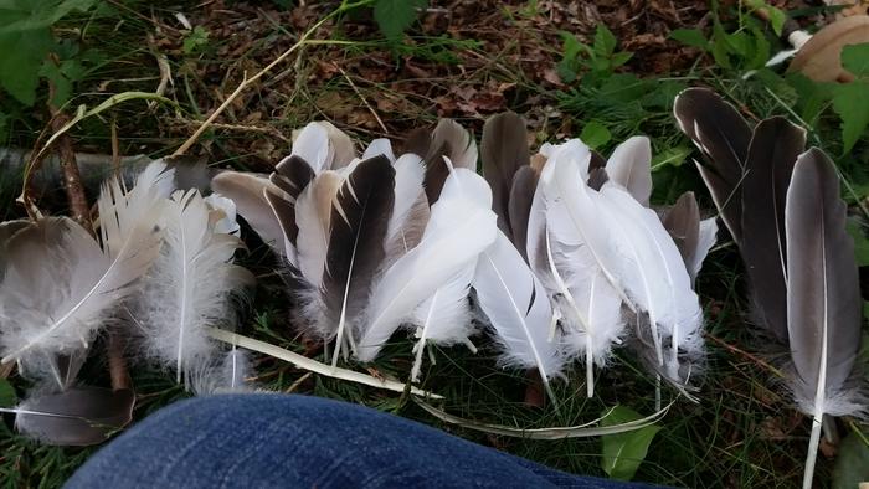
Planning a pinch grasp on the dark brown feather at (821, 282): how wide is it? Approx. 3.8 cm
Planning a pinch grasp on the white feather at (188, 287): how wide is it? Approx. 5.0 cm
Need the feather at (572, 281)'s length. Approx. 13.1 cm
